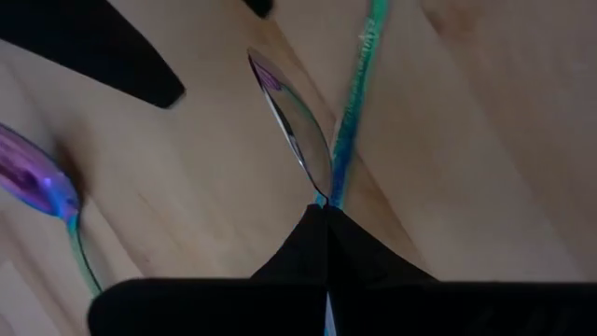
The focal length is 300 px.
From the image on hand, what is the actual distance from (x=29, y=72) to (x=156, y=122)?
83 mm

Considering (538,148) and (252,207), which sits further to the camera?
(252,207)

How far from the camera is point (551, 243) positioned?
11.5cm

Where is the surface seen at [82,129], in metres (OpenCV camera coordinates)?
(-0.117, -0.022, 0.161)

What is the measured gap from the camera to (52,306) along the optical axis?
0.632ft

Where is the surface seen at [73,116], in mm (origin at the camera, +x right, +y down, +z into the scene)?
(-122, -29, 160)

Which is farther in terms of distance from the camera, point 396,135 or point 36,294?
point 36,294

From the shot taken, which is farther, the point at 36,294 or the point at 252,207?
the point at 36,294

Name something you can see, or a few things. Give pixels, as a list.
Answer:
- spoon [317,190]

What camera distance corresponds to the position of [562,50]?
0.10 m

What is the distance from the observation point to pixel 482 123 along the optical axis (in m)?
0.11

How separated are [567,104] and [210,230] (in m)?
0.16

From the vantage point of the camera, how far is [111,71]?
70mm

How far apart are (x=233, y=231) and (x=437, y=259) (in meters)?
0.09

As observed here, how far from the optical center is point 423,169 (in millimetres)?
121

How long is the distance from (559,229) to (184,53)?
0.561 feet

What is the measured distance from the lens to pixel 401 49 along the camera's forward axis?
11.5 cm

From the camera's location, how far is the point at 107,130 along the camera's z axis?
157 mm
